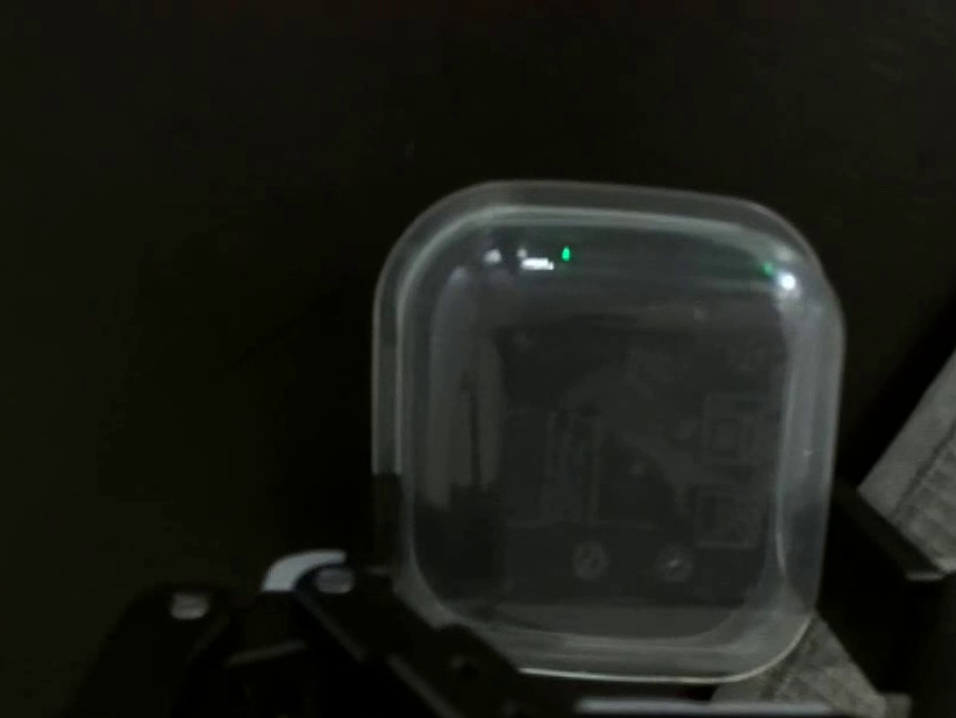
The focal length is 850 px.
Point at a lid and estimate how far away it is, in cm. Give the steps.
Location: (611, 315)
Opposite edges: (583, 676), (619, 188)
Span in pixels = sqrt((619 - 583)**2 + (676 - 188)**2) = 489 px
Real span ~ 8.9 cm
Depth = focal length * real span / span in pixels = 850 * 8.9 / 489 = 15.5 cm
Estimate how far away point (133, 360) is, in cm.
17.0
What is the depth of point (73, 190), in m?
0.166
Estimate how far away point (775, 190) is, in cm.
17.0
